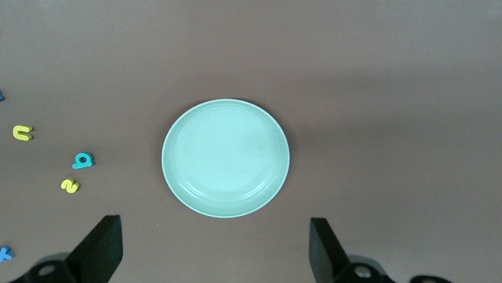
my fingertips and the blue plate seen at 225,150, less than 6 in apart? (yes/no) no
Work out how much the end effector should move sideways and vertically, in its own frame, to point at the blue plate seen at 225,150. left 0.3 in; down 1.9 in
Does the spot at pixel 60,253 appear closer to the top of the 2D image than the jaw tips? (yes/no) no
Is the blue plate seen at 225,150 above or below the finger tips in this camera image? above
